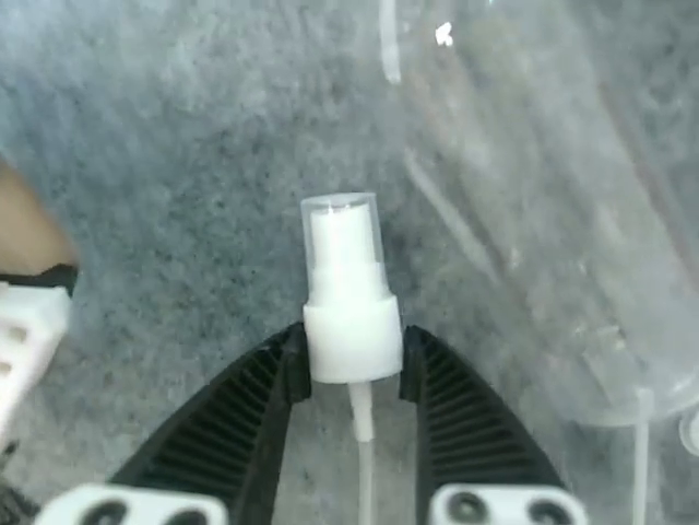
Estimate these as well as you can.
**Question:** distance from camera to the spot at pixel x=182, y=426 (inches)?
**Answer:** roughly 4 in

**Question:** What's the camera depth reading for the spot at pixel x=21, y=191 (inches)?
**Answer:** roughly 5 in

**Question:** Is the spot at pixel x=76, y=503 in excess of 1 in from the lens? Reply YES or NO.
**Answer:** YES

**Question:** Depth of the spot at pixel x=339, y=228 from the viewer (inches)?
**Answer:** roughly 4 in

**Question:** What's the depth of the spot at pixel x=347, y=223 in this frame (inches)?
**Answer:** roughly 4 in

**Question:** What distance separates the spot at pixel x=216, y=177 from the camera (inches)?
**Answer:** roughly 5 in

